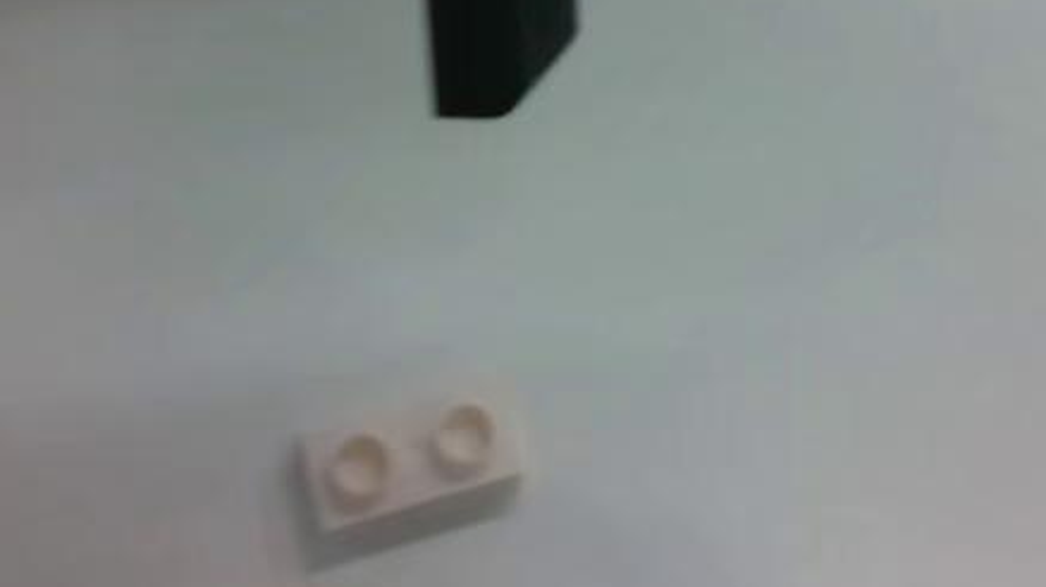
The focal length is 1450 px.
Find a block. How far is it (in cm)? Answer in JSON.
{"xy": [409, 468], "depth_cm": 21.6}
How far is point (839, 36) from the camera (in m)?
0.25
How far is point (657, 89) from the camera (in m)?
0.24
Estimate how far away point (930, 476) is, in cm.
22.7
